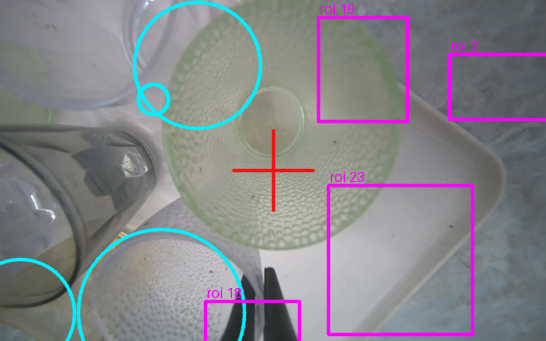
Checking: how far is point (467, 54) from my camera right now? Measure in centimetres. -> Maybe 12.3 cm.
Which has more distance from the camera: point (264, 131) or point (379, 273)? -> Point (379, 273).
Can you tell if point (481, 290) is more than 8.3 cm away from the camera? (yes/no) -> Yes
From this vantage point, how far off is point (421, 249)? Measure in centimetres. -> Roughly 16.0 cm.
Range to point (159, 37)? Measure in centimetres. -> The depth is 12.1 cm.
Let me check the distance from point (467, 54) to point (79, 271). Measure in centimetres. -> roughly 23.9 cm
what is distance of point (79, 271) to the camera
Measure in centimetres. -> 7.8 cm from the camera.
